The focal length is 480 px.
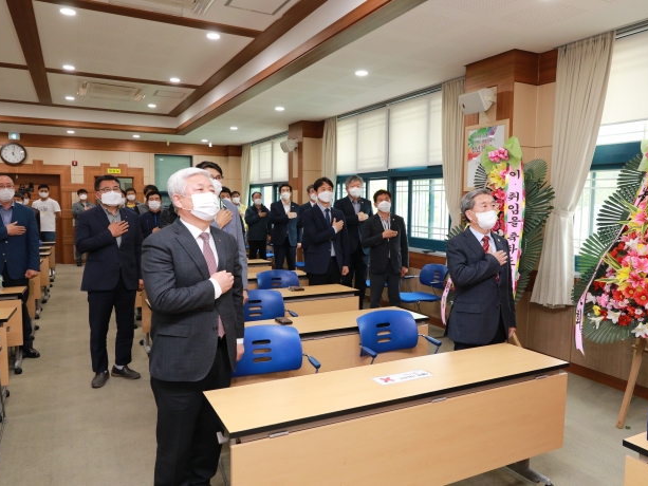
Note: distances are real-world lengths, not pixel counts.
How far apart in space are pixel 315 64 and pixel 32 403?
415cm

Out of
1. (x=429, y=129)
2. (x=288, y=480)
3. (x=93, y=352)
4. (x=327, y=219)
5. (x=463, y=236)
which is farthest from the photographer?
(x=429, y=129)

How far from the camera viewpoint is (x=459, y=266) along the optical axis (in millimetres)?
2893

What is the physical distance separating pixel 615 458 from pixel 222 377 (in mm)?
2501

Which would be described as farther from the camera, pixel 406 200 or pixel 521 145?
pixel 406 200

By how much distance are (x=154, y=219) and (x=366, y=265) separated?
2.90 m

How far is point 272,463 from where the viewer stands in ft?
5.90

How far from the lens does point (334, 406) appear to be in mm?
1967

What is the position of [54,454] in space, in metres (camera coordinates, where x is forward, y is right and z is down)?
(2.96, -1.65, 1.30)

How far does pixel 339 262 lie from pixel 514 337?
6.82 feet

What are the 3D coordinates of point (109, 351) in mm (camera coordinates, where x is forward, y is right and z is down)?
(5089, -2267, 1145)

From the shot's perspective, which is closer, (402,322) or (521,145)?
(402,322)

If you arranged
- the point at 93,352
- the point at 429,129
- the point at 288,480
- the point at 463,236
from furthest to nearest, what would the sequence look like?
the point at 429,129 → the point at 93,352 → the point at 463,236 → the point at 288,480

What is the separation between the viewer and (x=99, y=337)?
3.97 m

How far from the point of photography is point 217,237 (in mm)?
2272

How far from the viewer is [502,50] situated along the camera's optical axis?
462 centimetres

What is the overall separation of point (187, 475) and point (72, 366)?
2.91 meters

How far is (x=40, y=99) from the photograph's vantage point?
8.52m

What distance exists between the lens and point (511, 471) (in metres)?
2.76

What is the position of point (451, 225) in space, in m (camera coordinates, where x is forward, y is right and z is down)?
(5.98, 1.61, -0.22)

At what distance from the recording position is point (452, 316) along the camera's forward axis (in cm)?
304

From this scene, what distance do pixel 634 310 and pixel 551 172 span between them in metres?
1.79

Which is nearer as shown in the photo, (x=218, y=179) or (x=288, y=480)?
(x=288, y=480)
